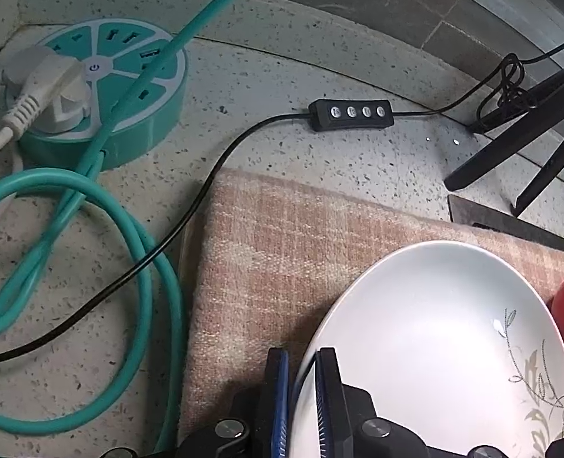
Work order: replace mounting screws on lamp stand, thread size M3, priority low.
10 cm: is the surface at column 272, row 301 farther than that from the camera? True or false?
true
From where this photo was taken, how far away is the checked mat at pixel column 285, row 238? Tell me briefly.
About 16.8 cm.
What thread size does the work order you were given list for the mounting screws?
The work order lists a thread size of M3.
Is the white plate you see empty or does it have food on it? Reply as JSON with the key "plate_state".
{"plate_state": "empty"}
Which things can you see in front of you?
I can see a white plate, a checked cloth, a round power strip with a plug, a thick cable, a thin black cord with a small button controller, and some black legs of a stand.
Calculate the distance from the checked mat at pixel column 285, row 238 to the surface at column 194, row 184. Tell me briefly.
Estimated: 6.8 cm.
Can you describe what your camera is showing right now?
A white plate with a leafy design rests on a checked cloth on a speckled counter, with a round power strip and cables nearby and gripper fingers at the bottom edge.
